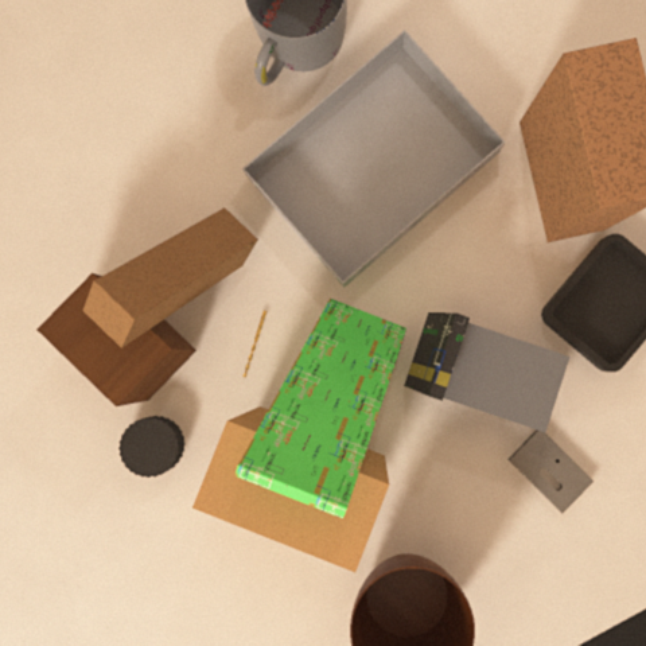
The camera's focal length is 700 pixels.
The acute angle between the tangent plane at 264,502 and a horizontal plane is 0 degrees.
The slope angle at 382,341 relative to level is 54 degrees.
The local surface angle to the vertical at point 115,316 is 44 degrees.
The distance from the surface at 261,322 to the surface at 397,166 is 192mm.
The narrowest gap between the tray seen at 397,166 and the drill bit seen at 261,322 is 68mm.
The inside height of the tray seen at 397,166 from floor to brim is 32mm.
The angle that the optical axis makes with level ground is 85 degrees.
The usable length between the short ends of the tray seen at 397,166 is 189mm.
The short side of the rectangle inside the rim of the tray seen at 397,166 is 132mm.
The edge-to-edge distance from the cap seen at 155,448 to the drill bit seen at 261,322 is 73mm.
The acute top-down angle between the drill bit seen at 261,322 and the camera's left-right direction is 73 degrees.
